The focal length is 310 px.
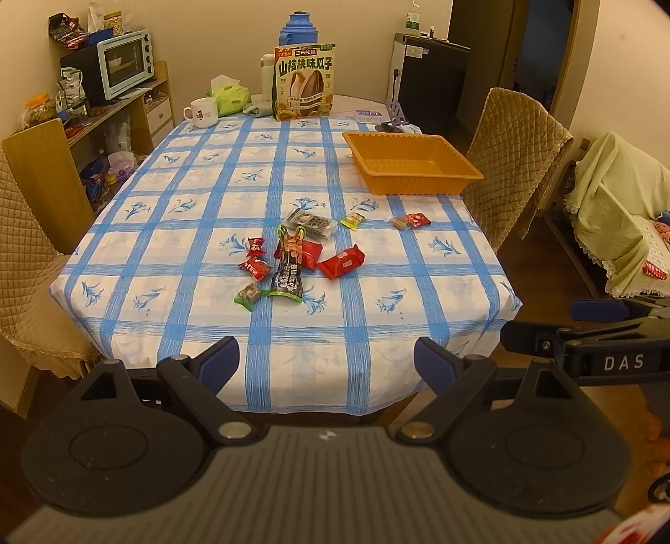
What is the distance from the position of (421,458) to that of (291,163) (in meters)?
0.721

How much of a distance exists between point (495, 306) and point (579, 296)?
5.484 feet

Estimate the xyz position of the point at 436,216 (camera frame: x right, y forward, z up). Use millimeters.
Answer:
(222, 597, 96)

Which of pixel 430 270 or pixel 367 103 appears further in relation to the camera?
pixel 367 103

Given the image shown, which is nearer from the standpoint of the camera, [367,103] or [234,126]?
[234,126]

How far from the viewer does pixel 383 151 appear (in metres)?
0.740

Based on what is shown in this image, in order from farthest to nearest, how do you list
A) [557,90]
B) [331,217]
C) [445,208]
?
[557,90] → [445,208] → [331,217]

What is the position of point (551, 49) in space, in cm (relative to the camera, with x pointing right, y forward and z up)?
(263.4, 224.7, 252.2)

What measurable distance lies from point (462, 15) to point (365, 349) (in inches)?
140.47

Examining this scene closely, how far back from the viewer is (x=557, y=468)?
0.124 ft

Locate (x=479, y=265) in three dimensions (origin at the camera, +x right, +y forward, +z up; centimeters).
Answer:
(27.1, 50.7, -0.1)

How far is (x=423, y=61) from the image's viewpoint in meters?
1.103

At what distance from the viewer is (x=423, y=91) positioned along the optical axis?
119.9 cm

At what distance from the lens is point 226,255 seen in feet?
1.591

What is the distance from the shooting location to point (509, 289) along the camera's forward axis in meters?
0.481

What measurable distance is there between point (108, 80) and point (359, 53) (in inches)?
48.91

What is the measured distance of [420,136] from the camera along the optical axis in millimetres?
736

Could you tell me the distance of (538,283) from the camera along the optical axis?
1539mm

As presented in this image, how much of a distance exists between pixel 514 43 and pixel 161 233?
3.170 m

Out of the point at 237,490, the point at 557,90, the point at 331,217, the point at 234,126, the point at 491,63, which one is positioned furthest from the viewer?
the point at 491,63

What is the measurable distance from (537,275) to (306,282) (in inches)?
68.28

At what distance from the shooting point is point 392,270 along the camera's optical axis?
48.6 cm

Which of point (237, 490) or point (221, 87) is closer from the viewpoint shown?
point (237, 490)
